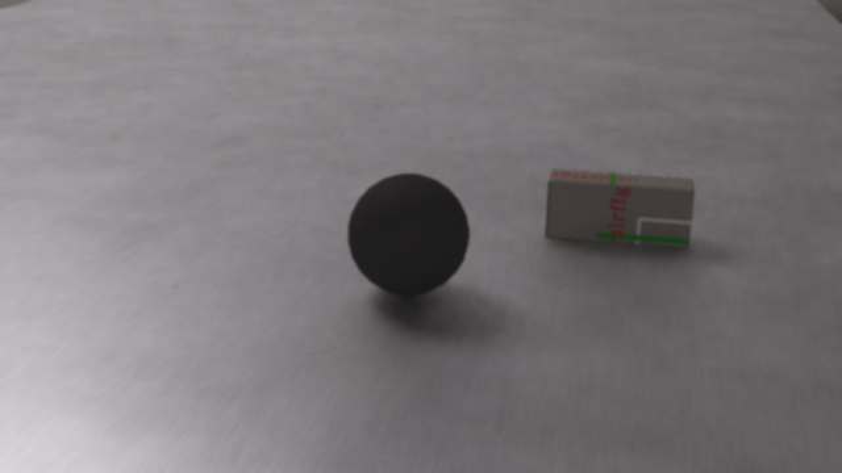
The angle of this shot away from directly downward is 71 deg.
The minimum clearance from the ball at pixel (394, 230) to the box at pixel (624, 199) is 0.060 m.
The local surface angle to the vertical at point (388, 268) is 16 deg.
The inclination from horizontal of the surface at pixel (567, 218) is 90 deg.
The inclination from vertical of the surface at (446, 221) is 27 deg.
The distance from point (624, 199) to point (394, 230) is 0.117 m.
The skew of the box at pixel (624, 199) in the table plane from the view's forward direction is 81 deg.
